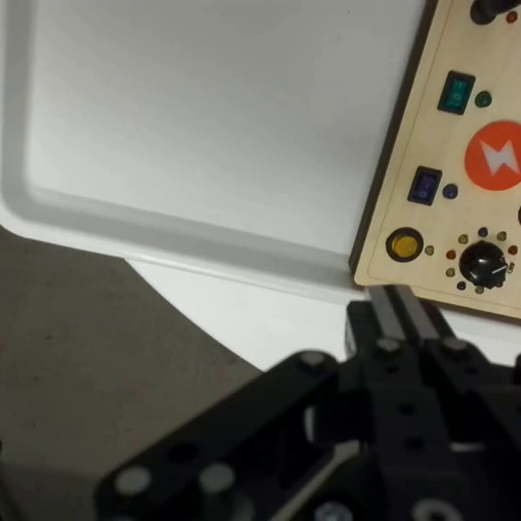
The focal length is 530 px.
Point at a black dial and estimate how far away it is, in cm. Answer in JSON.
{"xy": [483, 265], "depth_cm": 32.9}
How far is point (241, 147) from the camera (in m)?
0.333
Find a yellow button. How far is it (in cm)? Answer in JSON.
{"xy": [406, 245], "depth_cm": 33.1}
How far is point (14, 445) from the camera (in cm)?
131.4
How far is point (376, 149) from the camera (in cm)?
33.4
